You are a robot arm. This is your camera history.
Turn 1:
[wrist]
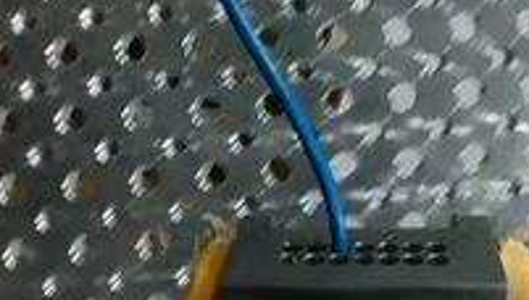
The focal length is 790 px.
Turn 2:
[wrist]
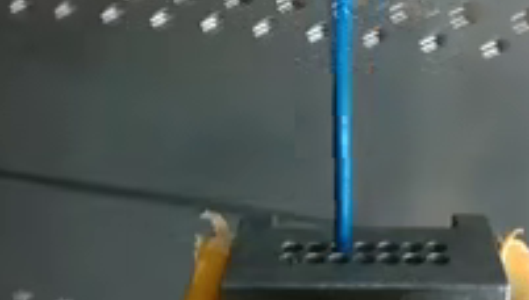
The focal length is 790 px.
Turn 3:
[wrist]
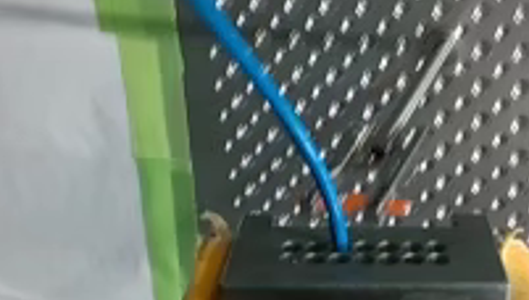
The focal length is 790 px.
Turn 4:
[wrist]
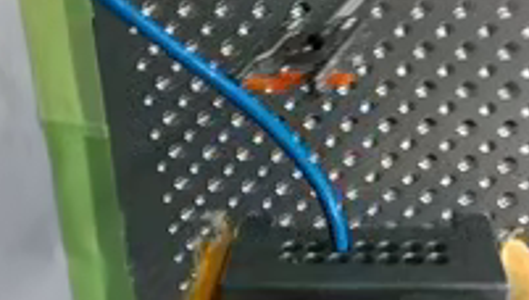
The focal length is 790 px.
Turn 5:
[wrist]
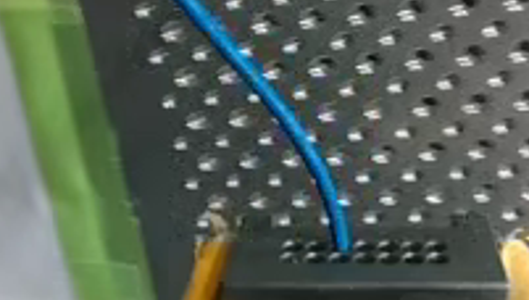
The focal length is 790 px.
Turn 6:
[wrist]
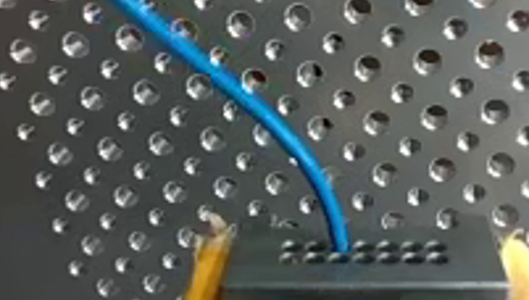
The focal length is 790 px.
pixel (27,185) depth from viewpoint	32 cm
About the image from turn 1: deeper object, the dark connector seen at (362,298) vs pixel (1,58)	pixel (1,58)
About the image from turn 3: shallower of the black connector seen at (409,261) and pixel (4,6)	the black connector seen at (409,261)
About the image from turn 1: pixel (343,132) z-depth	24 cm
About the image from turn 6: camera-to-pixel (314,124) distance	28 cm
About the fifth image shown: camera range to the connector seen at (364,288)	11 cm
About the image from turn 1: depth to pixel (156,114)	24 cm
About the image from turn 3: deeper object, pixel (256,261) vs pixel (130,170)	pixel (130,170)
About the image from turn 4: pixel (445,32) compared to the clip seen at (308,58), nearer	the clip seen at (308,58)
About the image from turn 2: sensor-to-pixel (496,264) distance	11 cm
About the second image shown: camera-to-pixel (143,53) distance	30 cm
